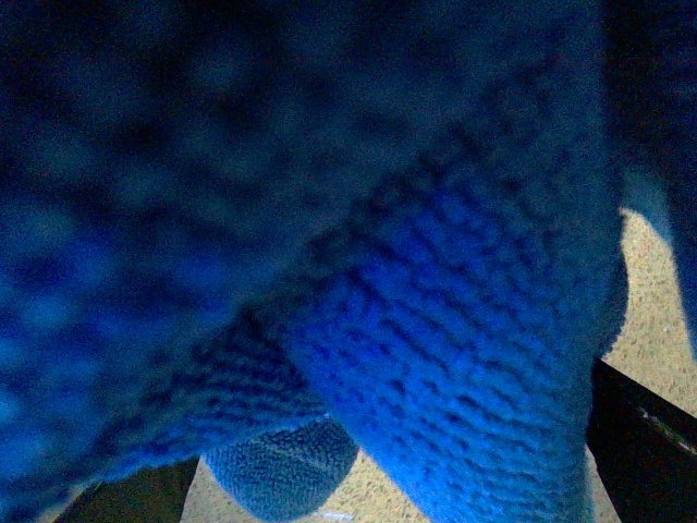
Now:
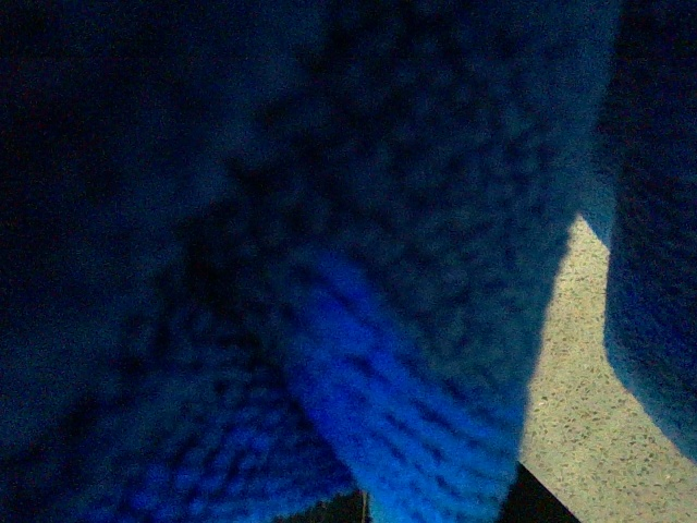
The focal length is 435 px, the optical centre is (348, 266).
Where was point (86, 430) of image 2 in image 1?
on the gripper
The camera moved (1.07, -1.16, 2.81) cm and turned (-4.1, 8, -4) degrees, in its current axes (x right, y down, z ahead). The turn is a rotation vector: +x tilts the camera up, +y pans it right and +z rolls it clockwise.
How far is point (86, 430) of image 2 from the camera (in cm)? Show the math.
Same point in image 1: it moves with the camera, so can't triangulate
Estimated depth ≈ 4.2 cm
